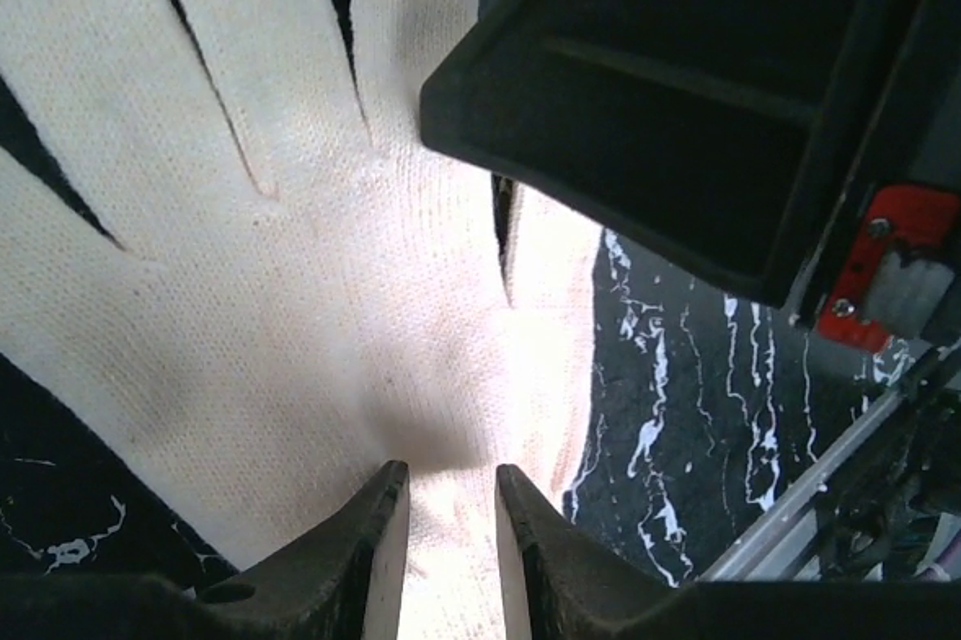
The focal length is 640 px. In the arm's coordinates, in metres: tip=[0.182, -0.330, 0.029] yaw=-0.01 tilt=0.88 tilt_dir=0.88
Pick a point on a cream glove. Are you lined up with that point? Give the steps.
Cream glove: pixel (291, 319)
Spot straight below the gripper: (429, 467)
Gap right in the image ≈ -0.031 m
Gap up in the image ≈ 0.038 m
Image right, in the arm's axes = (cos(yaw), sin(yaw)) = (cos(-0.01), sin(-0.01)) = (1.000, -0.010)
Image up, in the arm's axes = (-sin(yaw), cos(yaw)) = (0.010, 1.000)
Move = gap right × image right + gap up × image up = -0.031 × (1.000, -0.010) + 0.038 × (0.010, 1.000) = (-0.031, 0.038) m
Target = tip + move = (0.182, -0.330) + (-0.031, 0.038) = (0.151, -0.292) m
Length of the move = √((-0.031)² + 0.038²) = 0.049 m
Lined up (within 0.02 m)? 0.049 ≥ 0.02, so no
